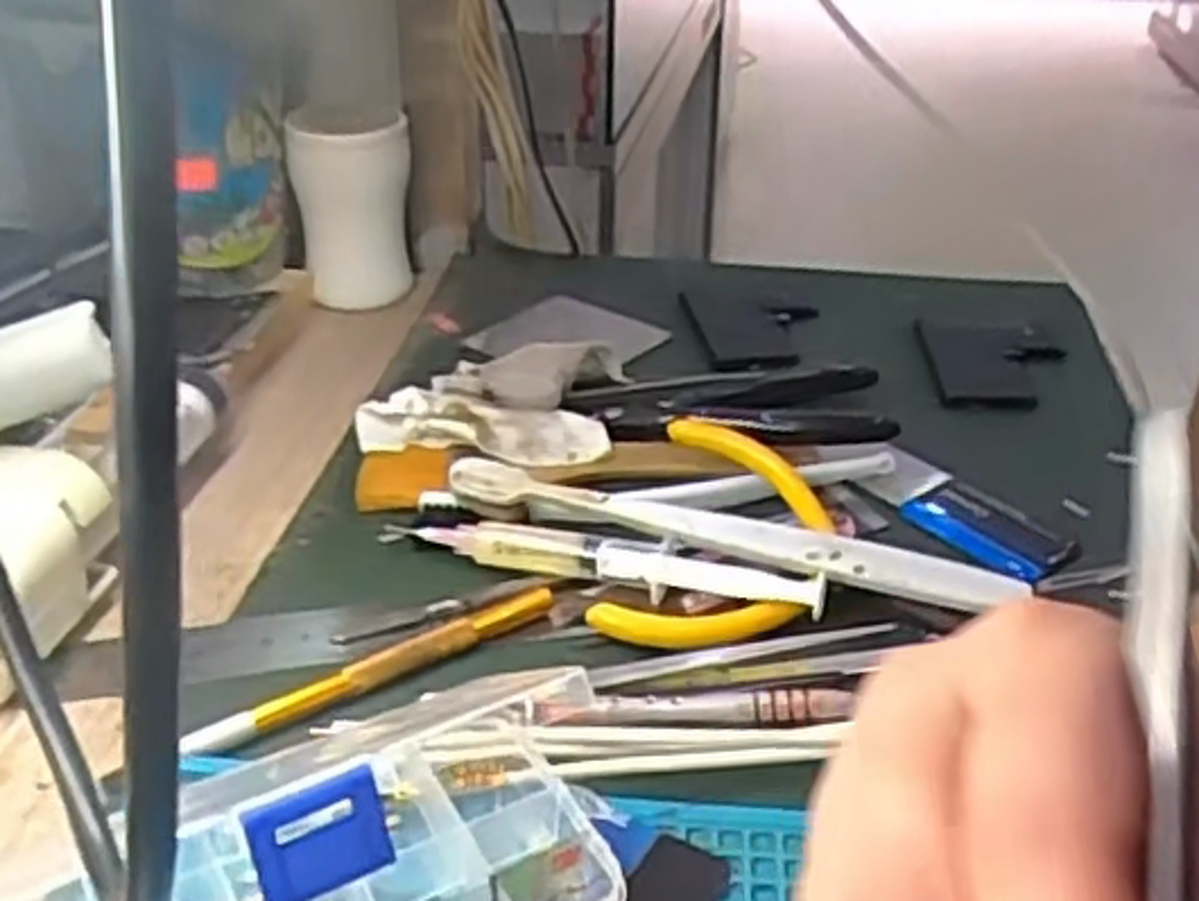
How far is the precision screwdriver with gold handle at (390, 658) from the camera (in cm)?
36.1
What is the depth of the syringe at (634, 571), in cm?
39.7
